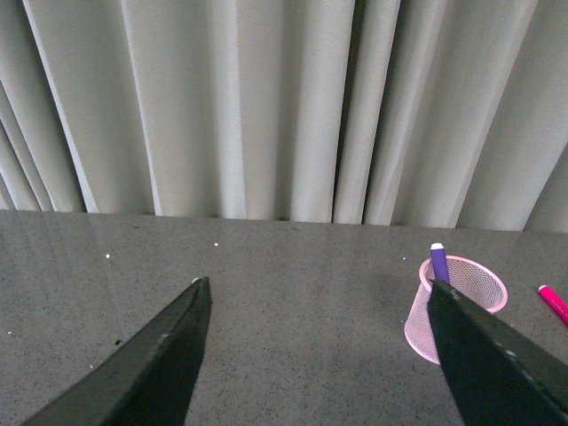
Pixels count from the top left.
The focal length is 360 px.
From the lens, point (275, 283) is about 513 millimetres away.
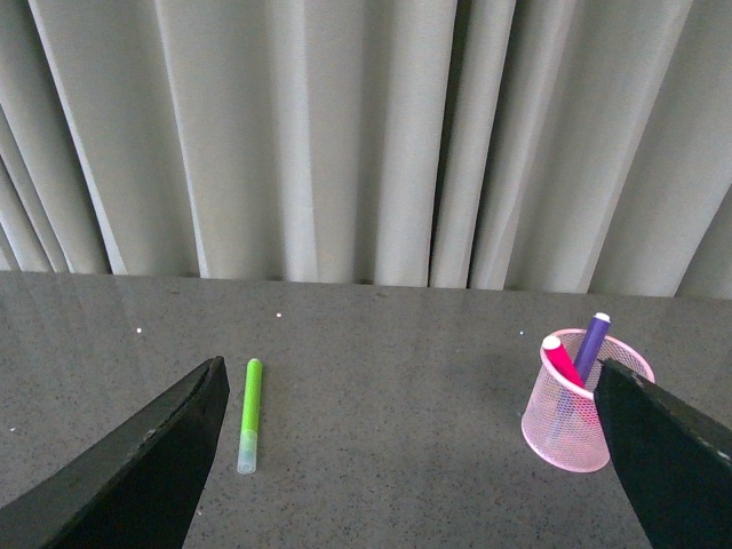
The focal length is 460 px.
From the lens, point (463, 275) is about 667 millimetres away.
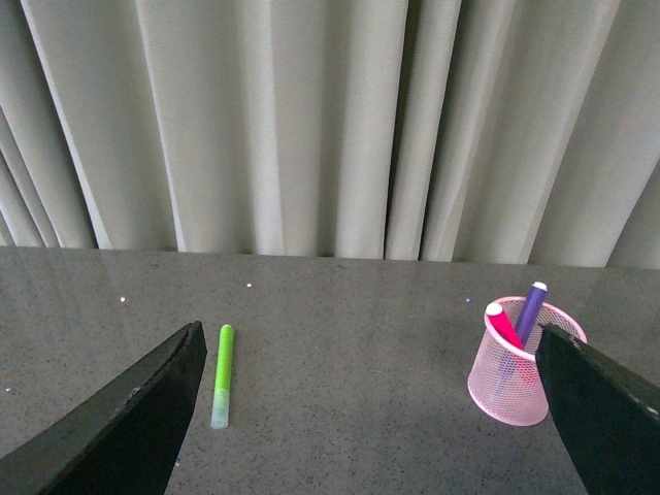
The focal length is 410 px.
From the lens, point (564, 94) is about 526 millimetres away.
